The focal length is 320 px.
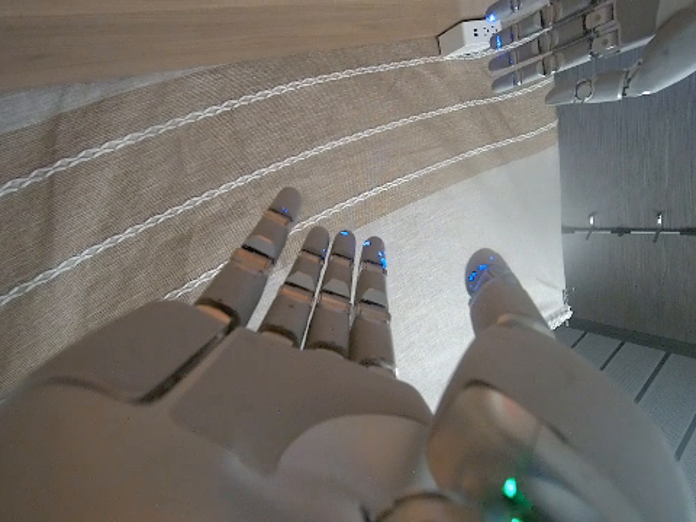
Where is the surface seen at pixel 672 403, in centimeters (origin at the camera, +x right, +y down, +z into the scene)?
(144.3, 58.7, 138.6)

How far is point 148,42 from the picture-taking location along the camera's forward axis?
397mm

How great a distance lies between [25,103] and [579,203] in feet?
7.017

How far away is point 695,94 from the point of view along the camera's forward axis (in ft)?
4.060

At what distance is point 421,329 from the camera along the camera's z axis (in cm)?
76.3

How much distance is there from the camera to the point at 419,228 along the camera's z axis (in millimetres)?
728

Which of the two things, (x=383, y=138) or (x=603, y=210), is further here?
(x=603, y=210)

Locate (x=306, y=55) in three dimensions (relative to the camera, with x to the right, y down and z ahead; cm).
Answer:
(-7.2, -33.3, 58.5)

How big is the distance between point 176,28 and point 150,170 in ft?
0.617

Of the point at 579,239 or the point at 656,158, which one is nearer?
the point at 656,158

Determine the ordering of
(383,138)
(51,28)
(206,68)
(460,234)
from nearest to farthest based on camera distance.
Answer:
(51,28) < (206,68) < (383,138) < (460,234)

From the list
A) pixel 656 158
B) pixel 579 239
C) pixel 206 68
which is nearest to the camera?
pixel 206 68

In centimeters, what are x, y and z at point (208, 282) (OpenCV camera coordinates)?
(-22.9, 3.3, 54.0)

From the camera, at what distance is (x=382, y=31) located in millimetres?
594

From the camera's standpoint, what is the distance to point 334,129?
2.026ft

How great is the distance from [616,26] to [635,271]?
188.2cm

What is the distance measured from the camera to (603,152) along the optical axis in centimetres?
156.0

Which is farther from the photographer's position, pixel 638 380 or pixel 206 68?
pixel 638 380

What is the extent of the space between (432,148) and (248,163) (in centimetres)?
40.2

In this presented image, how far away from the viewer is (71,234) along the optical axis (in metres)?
0.453

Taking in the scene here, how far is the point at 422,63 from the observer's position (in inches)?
27.48

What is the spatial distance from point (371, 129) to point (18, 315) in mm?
609

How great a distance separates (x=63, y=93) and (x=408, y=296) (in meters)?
0.647
